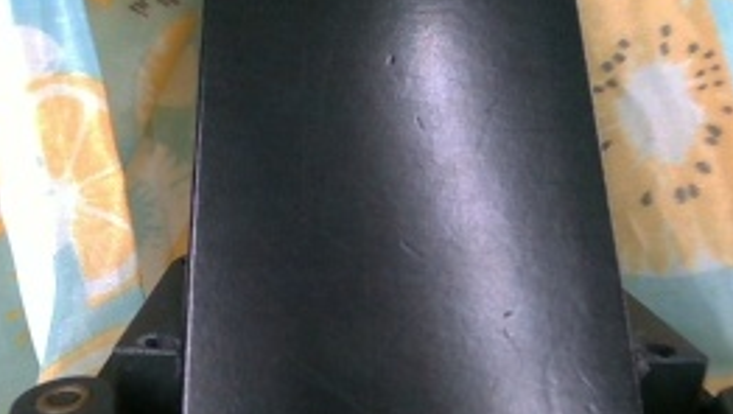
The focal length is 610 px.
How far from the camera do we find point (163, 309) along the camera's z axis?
81 mm

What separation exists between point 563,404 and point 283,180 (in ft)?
0.14

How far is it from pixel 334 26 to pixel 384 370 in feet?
0.15

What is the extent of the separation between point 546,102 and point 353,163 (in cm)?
2.7

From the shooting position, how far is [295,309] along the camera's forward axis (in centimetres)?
6.9

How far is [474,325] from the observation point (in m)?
0.07

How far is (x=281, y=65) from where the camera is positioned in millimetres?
80

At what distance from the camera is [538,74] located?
83 mm

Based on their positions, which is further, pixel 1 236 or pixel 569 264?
pixel 1 236

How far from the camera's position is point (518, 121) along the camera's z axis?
0.08m

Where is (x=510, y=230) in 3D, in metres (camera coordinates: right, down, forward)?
(0.017, 0.003, 0.075)

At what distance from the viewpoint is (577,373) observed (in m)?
0.07

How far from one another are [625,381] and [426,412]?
0.075 ft

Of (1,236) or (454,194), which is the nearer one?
(454,194)

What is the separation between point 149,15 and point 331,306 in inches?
4.32

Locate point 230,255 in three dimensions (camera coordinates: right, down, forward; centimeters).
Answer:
(-1.6, 0.6, 7.1)

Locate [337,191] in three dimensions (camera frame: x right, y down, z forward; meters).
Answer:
(-0.004, -0.002, 0.074)

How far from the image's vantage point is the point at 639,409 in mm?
69

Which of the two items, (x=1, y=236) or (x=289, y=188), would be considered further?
(x=1, y=236)

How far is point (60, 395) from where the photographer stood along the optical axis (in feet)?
0.22

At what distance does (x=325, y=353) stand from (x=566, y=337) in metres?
0.03
